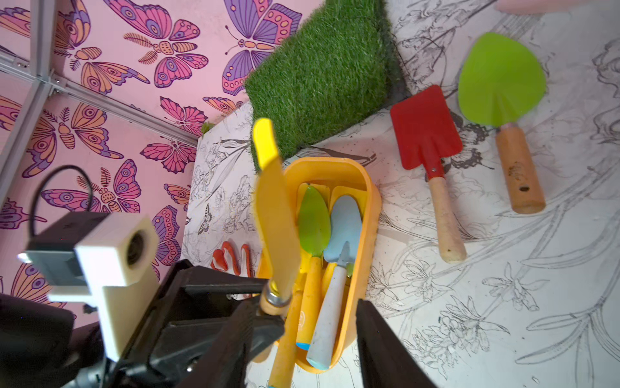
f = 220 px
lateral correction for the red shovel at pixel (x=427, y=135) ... right
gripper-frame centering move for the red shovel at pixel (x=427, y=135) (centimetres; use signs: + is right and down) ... [15.4, -2.2]
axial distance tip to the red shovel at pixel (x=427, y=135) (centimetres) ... 21.6
